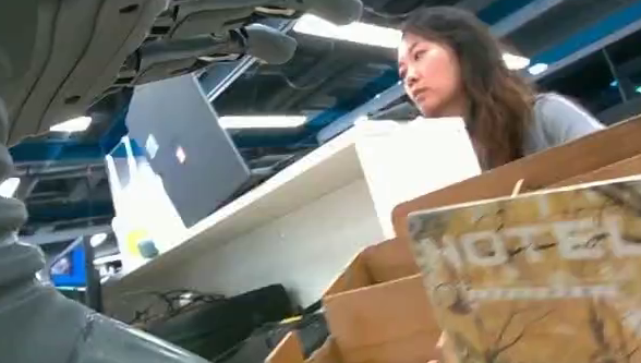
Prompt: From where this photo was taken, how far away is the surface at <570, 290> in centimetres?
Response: 9.1 cm

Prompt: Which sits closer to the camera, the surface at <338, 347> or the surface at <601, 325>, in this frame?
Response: the surface at <601, 325>

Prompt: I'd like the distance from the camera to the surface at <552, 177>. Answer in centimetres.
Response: 22.4 cm

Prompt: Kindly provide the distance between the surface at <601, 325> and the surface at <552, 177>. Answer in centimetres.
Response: 15.0 cm

